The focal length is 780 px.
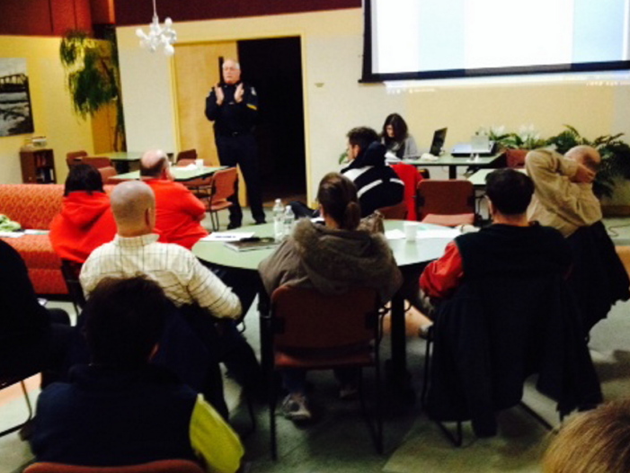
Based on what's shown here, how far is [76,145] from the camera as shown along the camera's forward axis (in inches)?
511

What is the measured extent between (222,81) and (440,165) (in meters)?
3.32

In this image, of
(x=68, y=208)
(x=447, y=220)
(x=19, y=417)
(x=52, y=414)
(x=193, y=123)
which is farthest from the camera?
(x=193, y=123)

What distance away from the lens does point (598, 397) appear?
3394 mm

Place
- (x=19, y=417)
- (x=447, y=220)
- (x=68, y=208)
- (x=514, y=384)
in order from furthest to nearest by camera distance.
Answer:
(x=447, y=220) → (x=68, y=208) → (x=19, y=417) → (x=514, y=384)

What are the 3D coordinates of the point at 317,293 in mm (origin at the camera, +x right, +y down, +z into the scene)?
(11, 245, 3346)

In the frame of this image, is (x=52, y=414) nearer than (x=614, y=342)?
Yes

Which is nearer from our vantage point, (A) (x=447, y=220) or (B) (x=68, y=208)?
(B) (x=68, y=208)

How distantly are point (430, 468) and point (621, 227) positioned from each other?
18.7 ft

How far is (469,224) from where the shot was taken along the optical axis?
5.95 meters

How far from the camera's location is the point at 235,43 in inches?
405

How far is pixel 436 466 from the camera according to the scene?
3.34 metres

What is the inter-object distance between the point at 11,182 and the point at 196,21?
3.88 m

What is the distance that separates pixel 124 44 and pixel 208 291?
317 inches

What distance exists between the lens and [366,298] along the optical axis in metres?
3.36

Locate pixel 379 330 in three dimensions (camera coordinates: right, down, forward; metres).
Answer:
(0.29, 0.42, 3.54)

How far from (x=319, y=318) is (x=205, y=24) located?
7637 millimetres

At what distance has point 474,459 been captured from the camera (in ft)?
11.2

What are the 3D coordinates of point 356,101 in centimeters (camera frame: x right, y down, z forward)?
(50, -166, 963)

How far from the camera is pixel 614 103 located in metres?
8.66

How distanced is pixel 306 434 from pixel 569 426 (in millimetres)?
2944

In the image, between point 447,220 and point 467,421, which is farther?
point 447,220

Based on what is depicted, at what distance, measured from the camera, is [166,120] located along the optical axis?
34.7ft
